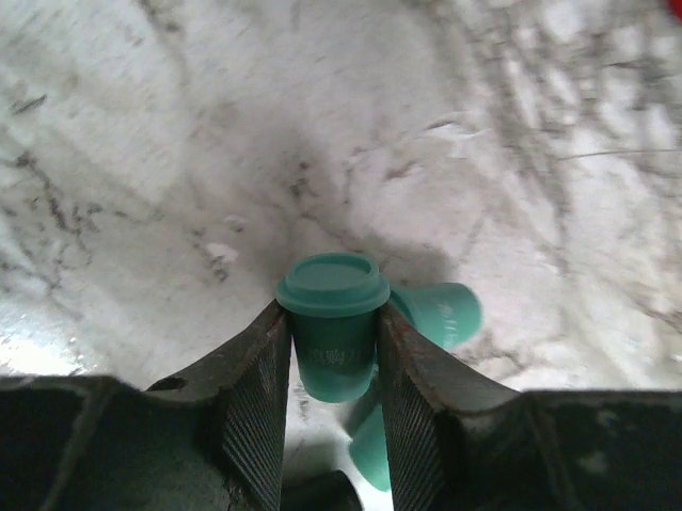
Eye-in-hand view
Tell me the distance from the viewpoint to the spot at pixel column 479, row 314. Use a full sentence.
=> The spot at pixel column 479, row 314 has a depth from the camera of 6.5 in.
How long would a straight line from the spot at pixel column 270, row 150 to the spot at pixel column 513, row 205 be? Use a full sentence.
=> The segment joining the spot at pixel column 270, row 150 and the spot at pixel column 513, row 205 has a length of 4.5 in.
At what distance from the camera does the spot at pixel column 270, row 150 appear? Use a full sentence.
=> From where the picture was taken, the spot at pixel column 270, row 150 is about 6.2 in away.
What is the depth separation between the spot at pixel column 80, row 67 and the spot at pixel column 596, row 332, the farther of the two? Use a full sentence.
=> The spot at pixel column 596, row 332 is more remote from the camera than the spot at pixel column 80, row 67 by 3.3 in.
